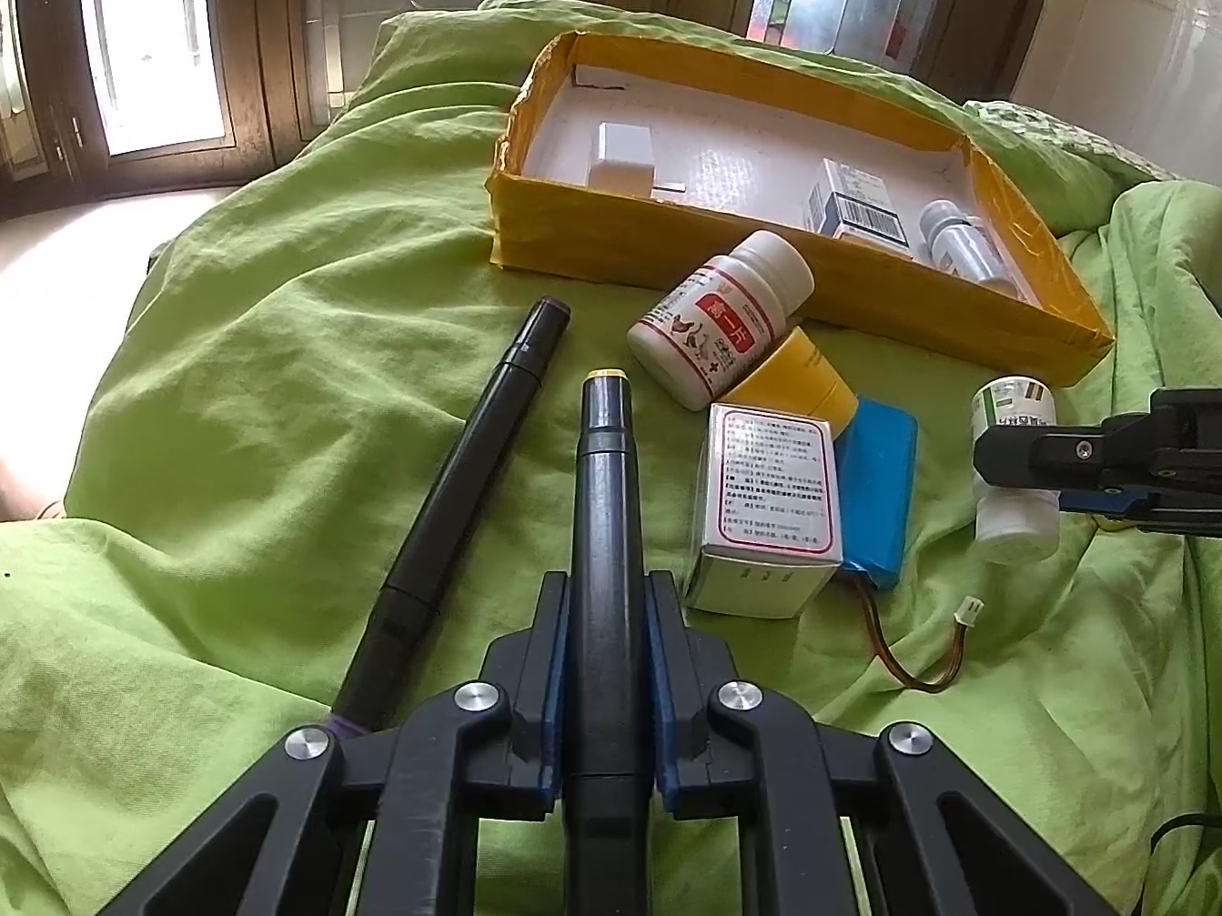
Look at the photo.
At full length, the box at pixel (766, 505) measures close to 5.4 cm.
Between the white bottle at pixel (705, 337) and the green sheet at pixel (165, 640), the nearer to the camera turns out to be the green sheet.
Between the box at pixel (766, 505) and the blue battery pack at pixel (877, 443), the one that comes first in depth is the box.
